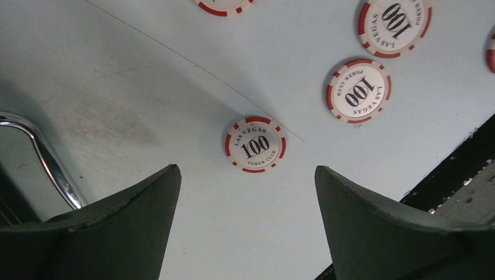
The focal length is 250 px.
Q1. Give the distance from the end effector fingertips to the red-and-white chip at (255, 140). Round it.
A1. 1 inch

